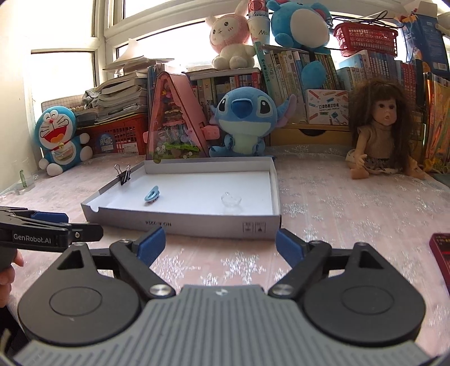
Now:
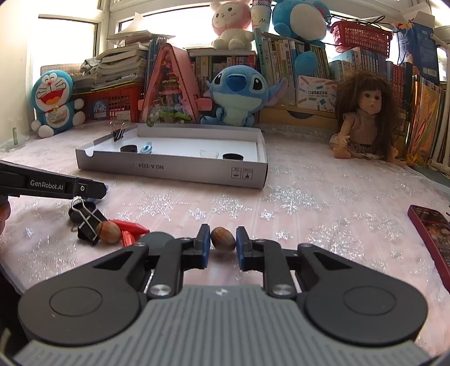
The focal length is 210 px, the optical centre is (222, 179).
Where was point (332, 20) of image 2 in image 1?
[334, 22]
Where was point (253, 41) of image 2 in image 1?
[255, 56]
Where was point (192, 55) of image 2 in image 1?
[193, 79]
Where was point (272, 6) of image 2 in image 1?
[269, 15]
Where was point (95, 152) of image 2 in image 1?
[100, 208]
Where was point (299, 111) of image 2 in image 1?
[311, 128]
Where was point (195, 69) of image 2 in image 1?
[198, 94]
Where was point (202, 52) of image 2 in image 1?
[203, 75]
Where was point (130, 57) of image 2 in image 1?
[129, 87]
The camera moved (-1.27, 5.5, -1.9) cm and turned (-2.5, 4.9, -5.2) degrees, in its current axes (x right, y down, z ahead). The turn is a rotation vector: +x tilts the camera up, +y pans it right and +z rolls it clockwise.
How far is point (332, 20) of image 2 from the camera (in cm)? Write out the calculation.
Match in image 1: (334, 22)
Lens distortion: too large to triangulate
Estimated depth ≈ 51.6 cm
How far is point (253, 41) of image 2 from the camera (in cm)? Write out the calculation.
Match in image 1: (255, 56)
Lens distortion: too large to triangulate
Estimated depth ≈ 58.2 cm
